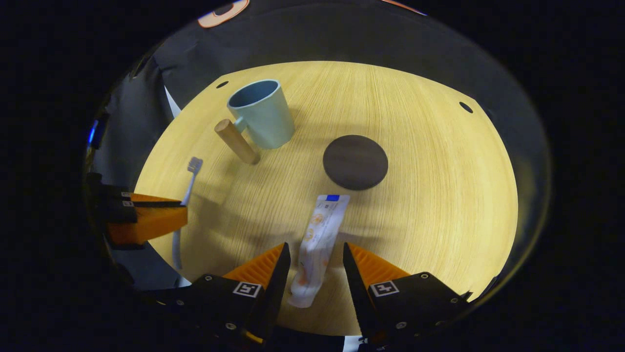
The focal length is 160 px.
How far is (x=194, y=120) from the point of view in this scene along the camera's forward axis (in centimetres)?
32.3

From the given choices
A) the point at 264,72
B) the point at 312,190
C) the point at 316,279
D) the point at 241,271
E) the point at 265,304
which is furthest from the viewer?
the point at 264,72

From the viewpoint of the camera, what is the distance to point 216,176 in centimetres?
23.5

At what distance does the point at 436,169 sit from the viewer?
181 mm

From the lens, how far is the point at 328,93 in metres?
0.266

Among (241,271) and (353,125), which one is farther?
(353,125)

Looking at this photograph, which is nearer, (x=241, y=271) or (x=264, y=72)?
(x=241, y=271)

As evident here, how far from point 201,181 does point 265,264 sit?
22.0 cm

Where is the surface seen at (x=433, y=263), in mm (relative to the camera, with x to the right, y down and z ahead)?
(160, 105, 139)

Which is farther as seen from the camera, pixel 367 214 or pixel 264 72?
pixel 264 72

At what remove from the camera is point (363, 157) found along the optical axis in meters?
0.199

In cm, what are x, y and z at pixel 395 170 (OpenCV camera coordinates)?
(11.4, -3.1, 19.1)

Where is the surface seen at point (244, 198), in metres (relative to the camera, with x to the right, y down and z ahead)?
(-0.091, 0.011, 0.213)

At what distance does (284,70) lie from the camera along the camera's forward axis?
13.58 inches

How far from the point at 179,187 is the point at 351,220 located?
0.312m

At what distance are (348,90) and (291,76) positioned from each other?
0.177 m

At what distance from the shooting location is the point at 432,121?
0.689 feet

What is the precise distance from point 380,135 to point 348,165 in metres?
0.084

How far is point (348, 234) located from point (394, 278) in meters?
0.095

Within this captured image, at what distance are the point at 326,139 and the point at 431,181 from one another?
0.550ft

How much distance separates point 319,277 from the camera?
0.467ft

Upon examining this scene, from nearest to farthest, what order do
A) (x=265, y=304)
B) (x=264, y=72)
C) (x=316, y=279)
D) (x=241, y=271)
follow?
(x=265, y=304), (x=241, y=271), (x=316, y=279), (x=264, y=72)

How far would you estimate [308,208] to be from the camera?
0.629 ft
